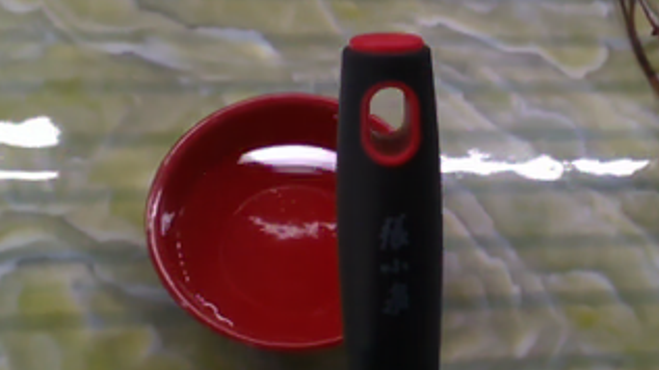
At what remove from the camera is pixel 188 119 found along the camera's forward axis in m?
0.616

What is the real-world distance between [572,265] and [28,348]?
0.324 m

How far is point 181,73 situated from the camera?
2.077 feet

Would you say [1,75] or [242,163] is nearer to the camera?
[242,163]

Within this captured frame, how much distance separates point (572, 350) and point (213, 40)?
0.313m

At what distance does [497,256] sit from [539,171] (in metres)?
0.071

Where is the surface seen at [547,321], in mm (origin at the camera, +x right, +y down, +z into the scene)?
(133, 83, 562)

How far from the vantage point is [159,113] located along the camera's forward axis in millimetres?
618

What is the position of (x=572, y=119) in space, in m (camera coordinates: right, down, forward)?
(0.167, -0.045, 0.635)

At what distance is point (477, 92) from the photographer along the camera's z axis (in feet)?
2.105

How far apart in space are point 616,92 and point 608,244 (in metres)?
0.121

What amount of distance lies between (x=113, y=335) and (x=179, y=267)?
56mm

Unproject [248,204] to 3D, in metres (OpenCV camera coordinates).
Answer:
(-0.049, 0.012, 0.575)

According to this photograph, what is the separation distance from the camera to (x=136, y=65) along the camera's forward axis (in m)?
0.634

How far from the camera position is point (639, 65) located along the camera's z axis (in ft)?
2.170

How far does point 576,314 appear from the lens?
1.852 ft

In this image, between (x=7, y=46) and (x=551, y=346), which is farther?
(x=7, y=46)

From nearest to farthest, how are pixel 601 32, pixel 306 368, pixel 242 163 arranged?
pixel 306 368
pixel 242 163
pixel 601 32

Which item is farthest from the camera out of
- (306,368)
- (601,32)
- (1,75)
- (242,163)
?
(601,32)

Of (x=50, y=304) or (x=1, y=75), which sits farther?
(x=1, y=75)

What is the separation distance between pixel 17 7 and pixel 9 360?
0.810ft

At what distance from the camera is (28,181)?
0.588 meters

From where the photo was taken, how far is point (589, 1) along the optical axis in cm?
68.8
